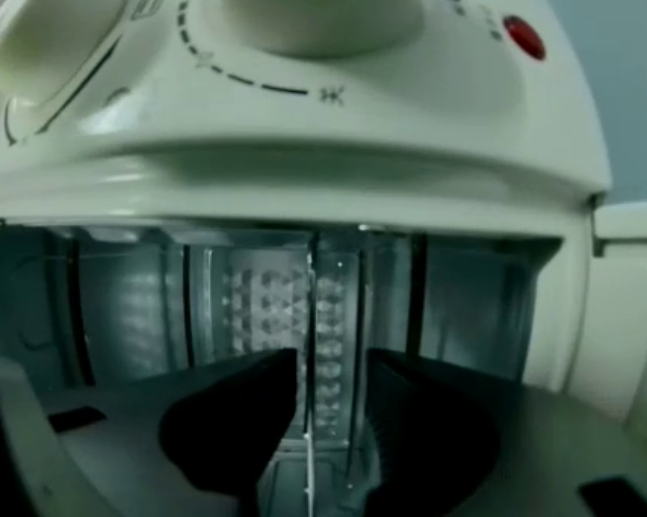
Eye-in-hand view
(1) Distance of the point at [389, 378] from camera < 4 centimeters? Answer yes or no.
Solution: No
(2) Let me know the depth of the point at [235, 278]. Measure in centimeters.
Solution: 28.0 centimeters
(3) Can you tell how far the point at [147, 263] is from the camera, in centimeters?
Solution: 23.9 centimeters
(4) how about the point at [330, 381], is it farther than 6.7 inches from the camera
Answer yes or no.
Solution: Yes
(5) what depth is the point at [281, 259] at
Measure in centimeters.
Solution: 27.9 centimeters
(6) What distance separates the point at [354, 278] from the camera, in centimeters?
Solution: 25.7 centimeters
